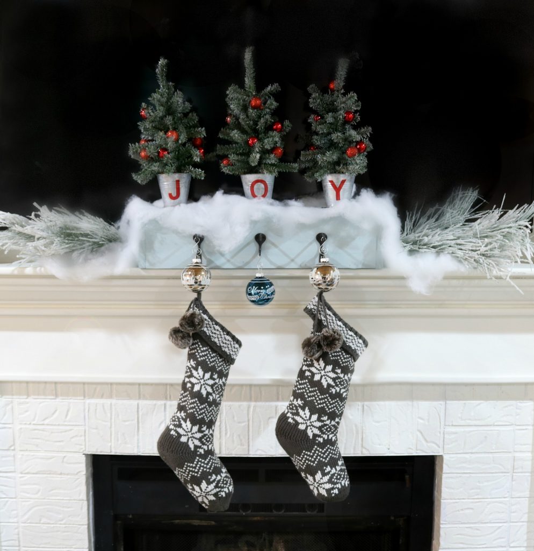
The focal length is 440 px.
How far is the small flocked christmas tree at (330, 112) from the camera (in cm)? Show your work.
Edges: (340, 59), (323, 179)
True size ≈ 27.2 cm
Size in pixels = sqrt((340 - 323)^2 + (179 - 59)^2) = 121 px
Distance = focal length * true size / size in pixels = 440 * 27.2 / 121 = 98.9 cm
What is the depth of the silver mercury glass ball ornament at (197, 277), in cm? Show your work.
Edges: (185, 287), (206, 266)
True size ≈ 6.4 cm
Size in pixels = sqrt((206 - 185)^2 + (287 - 266)^2) = 30 px
Distance = focal length * true size / size in pixels = 440 * 6.4 / 30 = 93.9 cm
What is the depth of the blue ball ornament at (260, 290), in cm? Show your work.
Edges: (260, 275), (260, 305)
True size ≈ 6.6 cm
Size in pixels = 305 - 275 = 30 px
Distance = focal length * true size / size in pixels = 440 * 6.6 / 30 = 96.8 cm
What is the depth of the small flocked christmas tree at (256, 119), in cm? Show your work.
Edges: (247, 47), (265, 174)
True size ≈ 28.6 cm
Size in pixels = sqrt((265 - 247)^2 + (174 - 47)^2) = 128 px
Distance = focal length * true size / size in pixels = 440 * 28.6 / 128 = 98.3 cm
